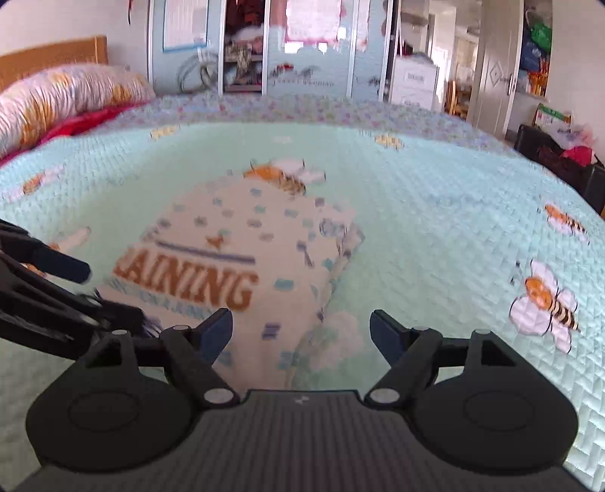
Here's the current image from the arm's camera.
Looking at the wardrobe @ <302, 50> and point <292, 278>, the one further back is the wardrobe @ <302, 50>.
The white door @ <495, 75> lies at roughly 1.8 metres from the camera.
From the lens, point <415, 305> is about 0.2 metres away.
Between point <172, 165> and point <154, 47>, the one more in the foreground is point <172, 165>.
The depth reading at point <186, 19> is 1.6 metres.
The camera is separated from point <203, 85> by 2.0 metres.
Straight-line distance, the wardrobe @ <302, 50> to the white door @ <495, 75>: 1.8 metres.
